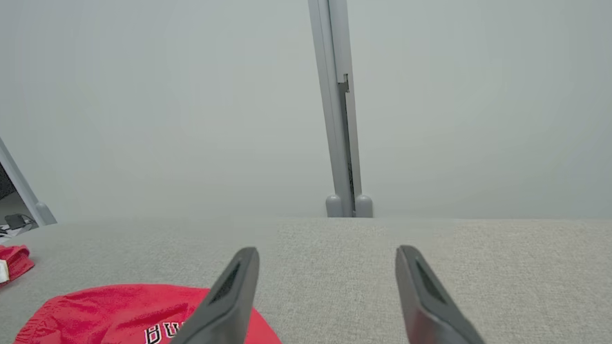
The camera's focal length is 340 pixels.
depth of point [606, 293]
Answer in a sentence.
The depth at point [606, 293] is 25.4 cm.
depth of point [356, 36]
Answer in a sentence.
The depth at point [356, 36] is 66.3 cm.
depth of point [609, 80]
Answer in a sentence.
The depth at point [609, 80] is 56.8 cm.
